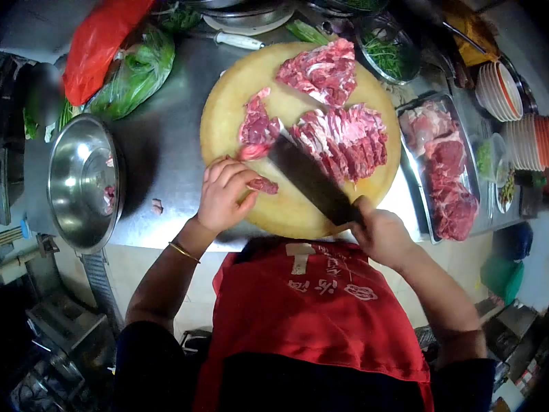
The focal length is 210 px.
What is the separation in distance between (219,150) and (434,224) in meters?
0.54

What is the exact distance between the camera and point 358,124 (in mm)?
359

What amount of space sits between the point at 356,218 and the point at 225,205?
0.22 metres

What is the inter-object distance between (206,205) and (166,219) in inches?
7.32

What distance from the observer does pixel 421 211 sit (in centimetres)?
44.4

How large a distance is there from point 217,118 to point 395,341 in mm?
447

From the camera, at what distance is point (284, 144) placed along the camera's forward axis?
38.0 cm

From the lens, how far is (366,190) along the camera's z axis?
39.8cm

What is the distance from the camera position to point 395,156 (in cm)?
38.7

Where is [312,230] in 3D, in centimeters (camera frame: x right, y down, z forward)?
(7.5, 4.9, 41.2)

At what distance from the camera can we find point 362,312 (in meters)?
0.20

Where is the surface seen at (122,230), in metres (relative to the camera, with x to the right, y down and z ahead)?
(-0.415, 0.069, 0.467)

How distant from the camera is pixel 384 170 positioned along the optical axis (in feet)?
1.28

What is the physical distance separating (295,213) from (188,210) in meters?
0.24

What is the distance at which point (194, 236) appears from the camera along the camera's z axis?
34.2 cm

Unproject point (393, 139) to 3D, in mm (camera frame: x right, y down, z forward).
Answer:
(254, -141, 381)

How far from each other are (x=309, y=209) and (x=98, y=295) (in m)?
1.97

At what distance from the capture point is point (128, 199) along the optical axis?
44.5cm
